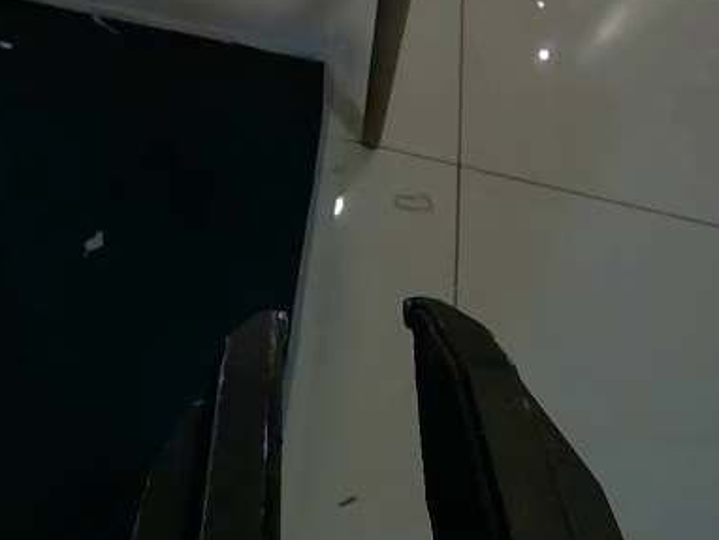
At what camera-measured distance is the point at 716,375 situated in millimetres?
975

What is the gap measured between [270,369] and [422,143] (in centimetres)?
99.9

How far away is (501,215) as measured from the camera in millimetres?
1031

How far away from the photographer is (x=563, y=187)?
1.083 m

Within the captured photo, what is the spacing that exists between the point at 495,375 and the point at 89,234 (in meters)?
0.849

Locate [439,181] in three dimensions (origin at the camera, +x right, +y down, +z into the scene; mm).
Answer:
(105, -120, 1041)

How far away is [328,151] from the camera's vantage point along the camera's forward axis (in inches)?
40.37

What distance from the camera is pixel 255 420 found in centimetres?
8.4

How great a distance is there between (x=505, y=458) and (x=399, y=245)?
2.935ft

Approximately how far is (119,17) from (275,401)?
109.1 centimetres

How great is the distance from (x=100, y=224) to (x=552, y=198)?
59.5cm

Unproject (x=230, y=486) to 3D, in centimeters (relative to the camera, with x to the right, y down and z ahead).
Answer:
(-1.3, 2.1, 7.5)

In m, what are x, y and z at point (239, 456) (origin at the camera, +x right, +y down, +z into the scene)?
(-0.012, 0.019, 0.079)

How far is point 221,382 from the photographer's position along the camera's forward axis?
0.290 feet

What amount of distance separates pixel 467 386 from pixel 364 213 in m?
0.901

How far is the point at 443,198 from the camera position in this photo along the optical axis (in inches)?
40.43

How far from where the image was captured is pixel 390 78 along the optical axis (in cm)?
99.4

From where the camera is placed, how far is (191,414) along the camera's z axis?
8.8cm
